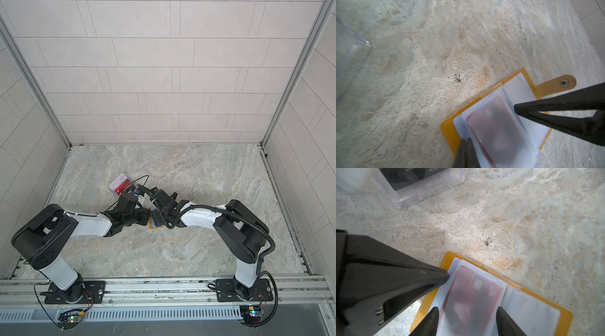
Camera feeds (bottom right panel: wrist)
Question: Starting from the current fingertip position, how should the arm move in the gripper frame to reach the red card at (467, 284)? Give it in cm.
Answer: right 0.3cm, up 1.2cm, forward 2.5cm

